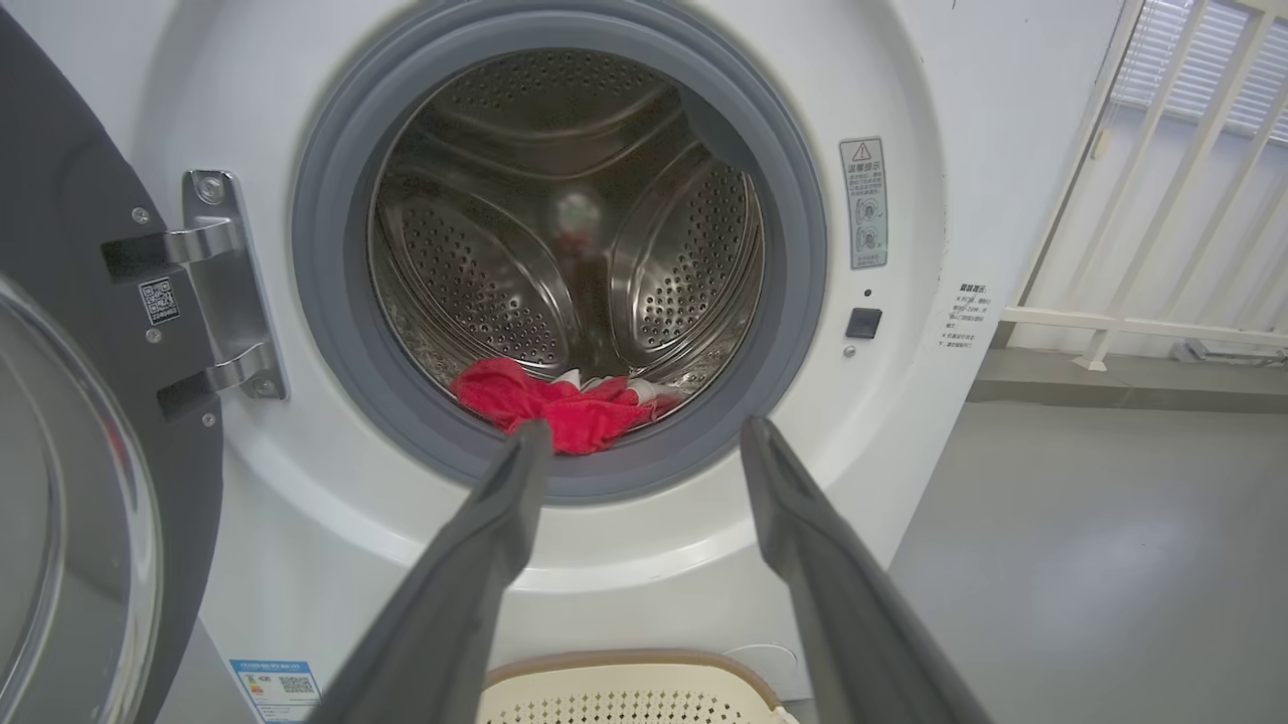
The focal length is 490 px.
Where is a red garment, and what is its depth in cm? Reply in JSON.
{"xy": [588, 415], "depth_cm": 41.8}
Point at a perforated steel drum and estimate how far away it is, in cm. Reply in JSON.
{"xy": [570, 232], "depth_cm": 64.2}
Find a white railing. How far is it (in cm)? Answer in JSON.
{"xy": [1178, 275], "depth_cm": 142.3}
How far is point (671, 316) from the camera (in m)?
0.705
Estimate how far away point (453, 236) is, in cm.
63.5
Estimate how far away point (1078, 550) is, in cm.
85.6
